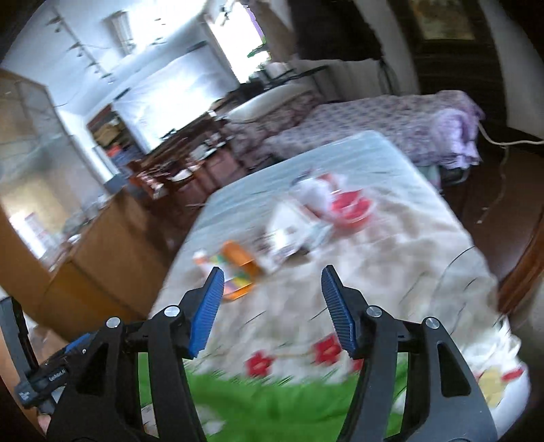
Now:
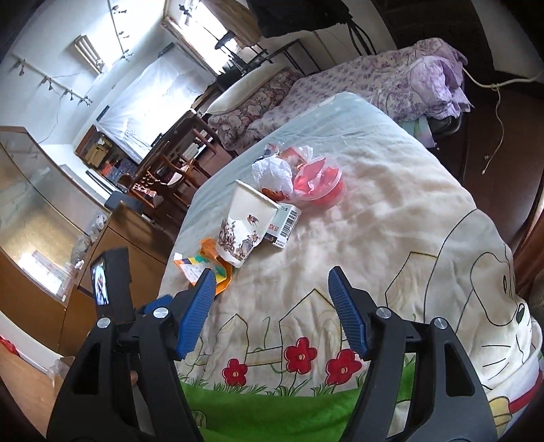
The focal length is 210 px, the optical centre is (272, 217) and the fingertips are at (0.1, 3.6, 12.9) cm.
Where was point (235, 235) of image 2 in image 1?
[275, 243]
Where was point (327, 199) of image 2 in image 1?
[357, 224]
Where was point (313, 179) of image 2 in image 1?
[348, 205]
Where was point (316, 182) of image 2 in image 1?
[351, 208]
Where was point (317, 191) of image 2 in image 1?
[351, 216]
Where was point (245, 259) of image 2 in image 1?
[280, 264]
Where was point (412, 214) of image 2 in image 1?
[425, 245]
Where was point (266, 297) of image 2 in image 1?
[295, 299]
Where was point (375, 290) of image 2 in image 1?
[393, 299]
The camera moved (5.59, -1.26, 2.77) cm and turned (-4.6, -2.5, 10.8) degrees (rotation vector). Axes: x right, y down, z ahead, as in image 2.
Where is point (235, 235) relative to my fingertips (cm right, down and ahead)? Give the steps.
Same point in image 1: (275, 243)
Lens distortion: small
Corrected for the turn = (275, 243) rotated by (4.6, 2.5, -10.8) degrees = (287, 224)
Disparity in x = 287 - 235 = 52 px
Pixels from centre = 287 - 272 = 15 px
Depth = (focal length * move right - pixels from centre * move ahead) / disparity = (210 * 5.59 - 15 * 2.77) / 52 = (1173.9 - 41.55) / 52 = 1132.35 / 52 = 21.8 cm
Right of the camera ≈ -4.0 cm
Down from the camera ≈ 1.9 cm
Offset = (right, down, depth) - fingertips = (-4.0, 1.9, 21.8) - (0.1, 3.6, 12.9) = (-4.1, -1.7, 8.9) cm
Would closing now pinch that exact spot? no
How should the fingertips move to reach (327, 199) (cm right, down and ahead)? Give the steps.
Same point in image 1: (357, 224)
Lens distortion: too large to triangulate
Estimated depth ≈ 20.6 cm
Right of the camera = (x - centre x) * depth / focal length = (327 - 272) * 20.6 / 210 = 5.4 cm
Down from the camera = (y - centre y) * depth / focal length = (199 - 217) * 20.6 / 210 = -1.8 cm
Offset = (right, down, depth) - fingertips = (5.4, -1.8, 20.6) - (0.1, 3.6, 12.9) = (5.3, -5.4, 7.7) cm
Would closing now pinch that exact spot? no
